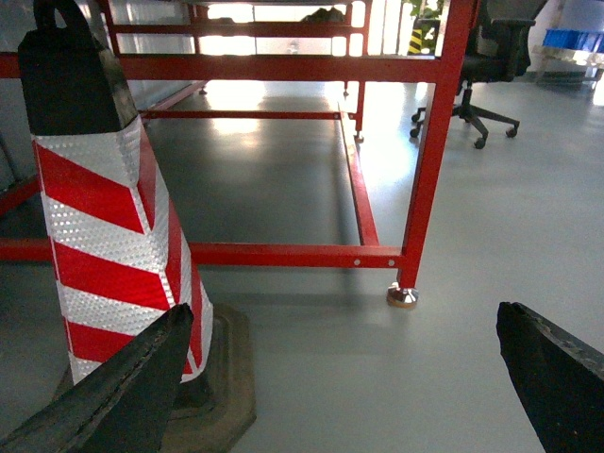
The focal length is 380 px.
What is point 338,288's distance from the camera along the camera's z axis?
3.369 feet

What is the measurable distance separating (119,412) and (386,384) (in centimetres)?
76.9

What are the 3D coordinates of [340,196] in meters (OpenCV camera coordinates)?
(0.128, -0.151, 1.522)

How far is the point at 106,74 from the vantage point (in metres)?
0.453

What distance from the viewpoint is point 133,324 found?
0.578 metres

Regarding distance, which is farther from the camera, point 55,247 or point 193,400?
point 193,400

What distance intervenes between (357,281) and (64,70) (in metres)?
0.808

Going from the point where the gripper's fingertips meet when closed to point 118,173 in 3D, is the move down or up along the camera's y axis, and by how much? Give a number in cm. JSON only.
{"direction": "up", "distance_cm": 10.3}

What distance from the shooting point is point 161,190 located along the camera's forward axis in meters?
0.600

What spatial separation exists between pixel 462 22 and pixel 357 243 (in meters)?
0.713

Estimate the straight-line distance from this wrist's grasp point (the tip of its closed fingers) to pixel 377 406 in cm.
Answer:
70.4

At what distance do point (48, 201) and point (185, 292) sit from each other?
243 millimetres

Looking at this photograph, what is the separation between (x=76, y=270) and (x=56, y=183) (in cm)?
12.6

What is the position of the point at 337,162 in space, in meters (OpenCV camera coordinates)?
(0.144, -0.354, 1.874)

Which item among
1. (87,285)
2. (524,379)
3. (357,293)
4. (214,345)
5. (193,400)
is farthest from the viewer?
(357,293)

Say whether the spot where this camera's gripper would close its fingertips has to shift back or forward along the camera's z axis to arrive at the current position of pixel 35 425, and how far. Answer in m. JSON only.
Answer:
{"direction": "back", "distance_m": 0.039}

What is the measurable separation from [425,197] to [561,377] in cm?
76.5

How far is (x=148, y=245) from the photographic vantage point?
0.535 metres

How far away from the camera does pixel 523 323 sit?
0.293 ft

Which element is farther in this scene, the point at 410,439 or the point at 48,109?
the point at 410,439

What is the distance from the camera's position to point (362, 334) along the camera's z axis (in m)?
0.880

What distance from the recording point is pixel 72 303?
0.550m

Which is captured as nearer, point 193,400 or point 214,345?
point 193,400

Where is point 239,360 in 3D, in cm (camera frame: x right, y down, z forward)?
(-14.2, 26.1, 77.8)

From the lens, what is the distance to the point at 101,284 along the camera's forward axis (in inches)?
21.45

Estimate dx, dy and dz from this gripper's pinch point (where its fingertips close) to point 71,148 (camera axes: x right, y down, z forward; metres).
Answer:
(-0.305, -0.130, 0.368)

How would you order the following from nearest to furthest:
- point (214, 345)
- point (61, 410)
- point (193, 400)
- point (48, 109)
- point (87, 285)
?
point (61, 410), point (48, 109), point (87, 285), point (193, 400), point (214, 345)
